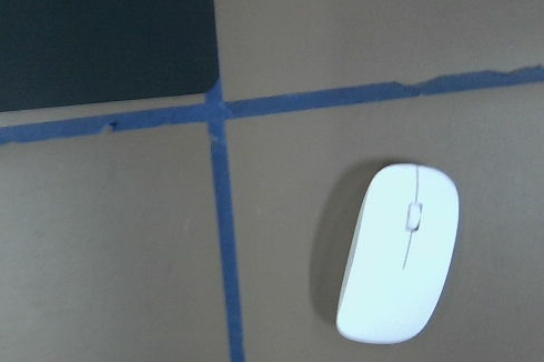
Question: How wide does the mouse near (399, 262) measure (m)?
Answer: 0.060 metres.

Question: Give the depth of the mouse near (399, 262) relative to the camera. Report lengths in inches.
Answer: 12.0 inches.

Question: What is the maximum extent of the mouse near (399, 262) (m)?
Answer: 0.115 metres.

